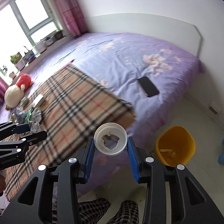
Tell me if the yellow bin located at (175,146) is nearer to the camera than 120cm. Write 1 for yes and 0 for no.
1
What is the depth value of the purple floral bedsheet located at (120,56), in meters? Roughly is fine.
The purple floral bedsheet located at (120,56) sits about 0.79m away.
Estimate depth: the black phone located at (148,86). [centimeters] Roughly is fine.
Around 55cm.
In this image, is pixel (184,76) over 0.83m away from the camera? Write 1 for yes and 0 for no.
0
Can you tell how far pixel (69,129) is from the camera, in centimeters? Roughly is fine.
Estimated at 21cm.
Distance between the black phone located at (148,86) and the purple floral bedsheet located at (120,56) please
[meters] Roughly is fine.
~0.42m
